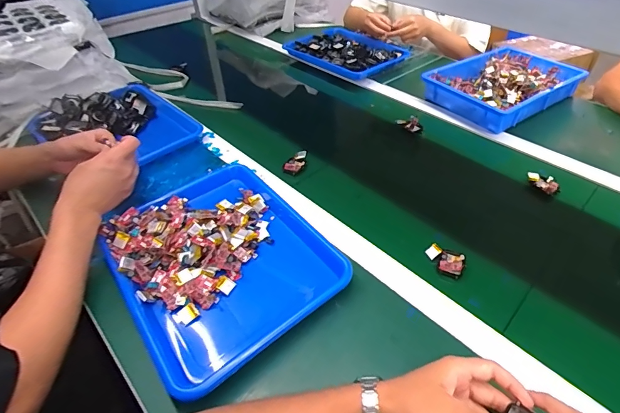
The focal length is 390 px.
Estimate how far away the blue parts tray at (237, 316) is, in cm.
57.5
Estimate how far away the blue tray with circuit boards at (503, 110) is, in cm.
98.5
